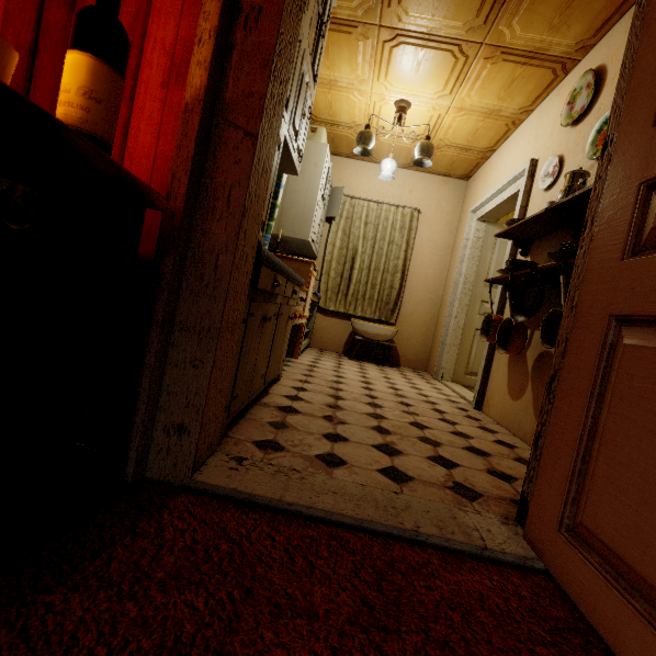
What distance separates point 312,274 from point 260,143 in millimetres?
2410

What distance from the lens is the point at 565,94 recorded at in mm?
2850

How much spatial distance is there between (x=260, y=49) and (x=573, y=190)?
2070mm

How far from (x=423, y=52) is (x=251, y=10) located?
8.58ft

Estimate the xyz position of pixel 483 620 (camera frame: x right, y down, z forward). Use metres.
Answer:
(0.36, 0.67, 0.82)

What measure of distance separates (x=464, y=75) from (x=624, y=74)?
2.44m

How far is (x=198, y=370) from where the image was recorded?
3.49ft

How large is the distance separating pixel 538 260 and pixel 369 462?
2.20 m

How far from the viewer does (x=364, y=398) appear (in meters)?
2.75

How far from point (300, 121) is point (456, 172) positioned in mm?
3581

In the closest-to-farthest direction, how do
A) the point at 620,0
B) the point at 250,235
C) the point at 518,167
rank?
the point at 250,235
the point at 620,0
the point at 518,167

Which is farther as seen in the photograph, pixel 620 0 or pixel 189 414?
pixel 620 0

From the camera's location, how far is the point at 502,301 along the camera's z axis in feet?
10.4

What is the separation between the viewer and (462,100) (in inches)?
136

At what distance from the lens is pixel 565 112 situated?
2.72 meters

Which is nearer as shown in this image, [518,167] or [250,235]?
[250,235]

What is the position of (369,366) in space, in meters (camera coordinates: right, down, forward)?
(0.53, 0.50, 4.57)

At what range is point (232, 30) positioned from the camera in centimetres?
101

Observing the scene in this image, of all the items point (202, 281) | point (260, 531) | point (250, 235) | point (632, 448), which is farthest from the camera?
point (250, 235)

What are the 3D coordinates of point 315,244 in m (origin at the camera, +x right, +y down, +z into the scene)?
(-0.17, -1.13, 4.69)

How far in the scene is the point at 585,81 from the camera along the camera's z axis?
2.56 m

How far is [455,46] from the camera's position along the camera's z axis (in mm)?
2823

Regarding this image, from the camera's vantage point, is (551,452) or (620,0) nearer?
(551,452)
